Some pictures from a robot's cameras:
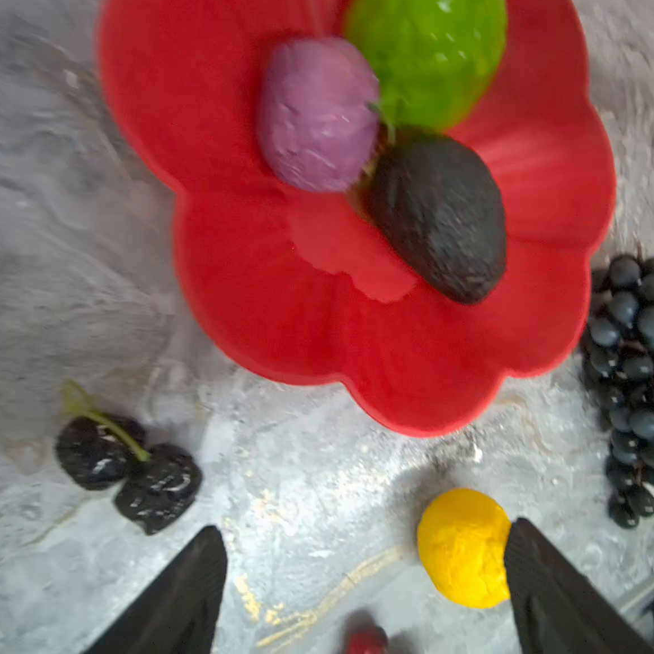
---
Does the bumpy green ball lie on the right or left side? Right
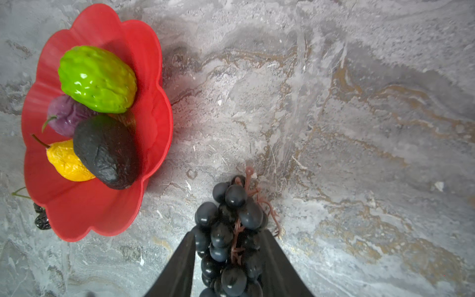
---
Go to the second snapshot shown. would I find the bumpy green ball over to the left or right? Left
